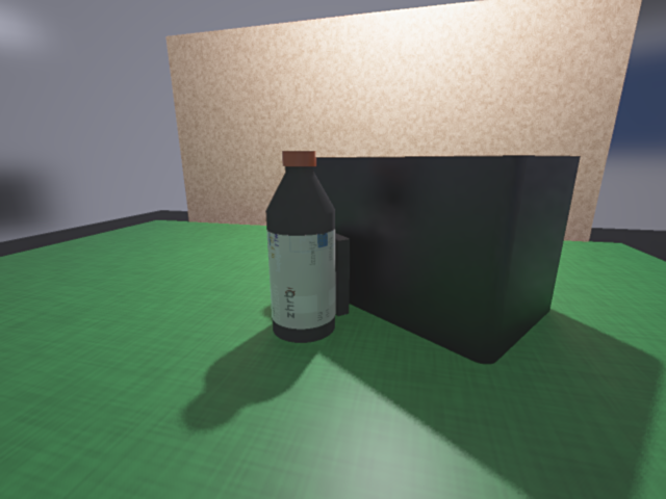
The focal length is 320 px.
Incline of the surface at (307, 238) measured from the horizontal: 89 degrees
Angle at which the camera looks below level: 16 degrees
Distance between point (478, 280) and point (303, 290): 146 millimeters
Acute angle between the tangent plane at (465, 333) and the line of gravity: 0 degrees
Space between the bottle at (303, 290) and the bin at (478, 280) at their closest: 39 millimeters
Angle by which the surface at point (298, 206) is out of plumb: 29 degrees
